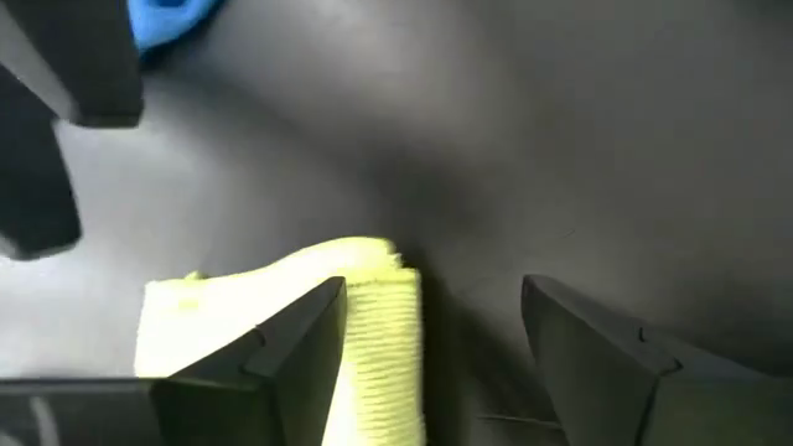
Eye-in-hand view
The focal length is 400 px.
Tell me which way, left or right, the TCP should go for the blue towel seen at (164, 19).
Answer: left
Give the vertical distance between the gripper's pointing direction and the blue towel in the hand-mounted camera view. [centimetres] Round it.
Answer: up: 10
Need depth of the blue towel from the camera. [centimetres] Round it.
Answer: 28
